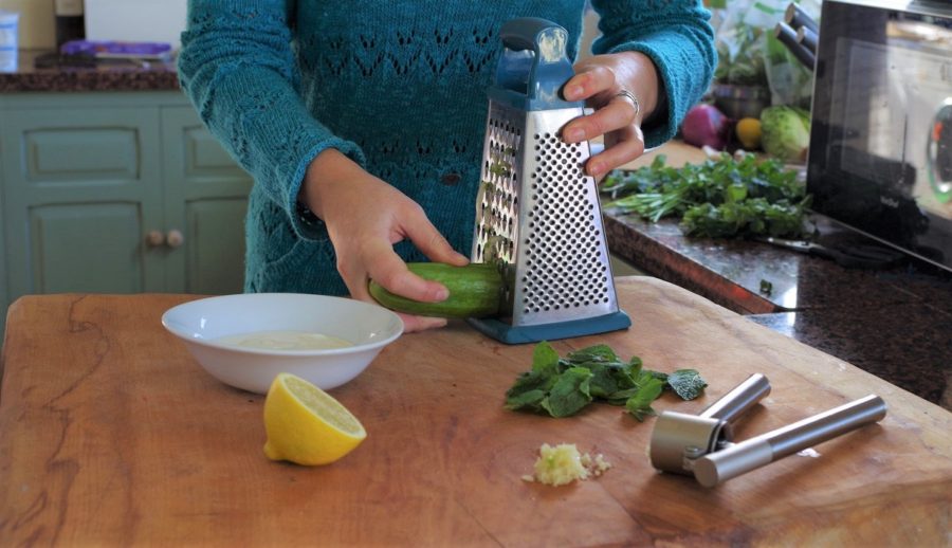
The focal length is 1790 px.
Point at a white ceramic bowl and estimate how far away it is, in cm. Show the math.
Position in the image: (282, 318)
Edge pixels: (162, 323), (399, 335)
Apparent span = √((399 − 162)² + (335 − 323)²) = 237 px
True span ≈ 17.4 cm
Distance from the camera = focal length × true span / apparent span = 1790 × 17.4 / 237 = 131.4 cm
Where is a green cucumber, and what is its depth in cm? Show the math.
Position in the image: (460, 286)
Edge pixels: (371, 295), (501, 288)
Apparent span = √((501 − 371)² + (295 − 288)²) = 130 px
True span ≈ 10.0 cm
Distance from the camera = focal length × true span / apparent span = 1790 × 10.0 / 130 = 137.7 cm
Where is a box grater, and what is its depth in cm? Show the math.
Position in the image: (539, 199)
Edge pixels: (520, 18), (552, 339)
Apparent span = √((552 − 520)² + (339 − 18)²) = 323 px
True span ≈ 25.0 cm
Distance from the camera = focal length × true span / apparent span = 1790 × 25.0 / 323 = 138.5 cm
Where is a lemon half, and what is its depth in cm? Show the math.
Position in the image: (307, 423)
Edge pixels: (264, 399), (352, 450)
Apparent span = √((352 − 264)² + (450 − 399)²) = 102 px
True span ≈ 6.4 cm
Distance from the camera = focal length × true span / apparent span = 1790 × 6.4 / 102 = 112.3 cm
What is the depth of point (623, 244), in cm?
196.7
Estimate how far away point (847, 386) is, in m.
1.32
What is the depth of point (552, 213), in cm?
138.4
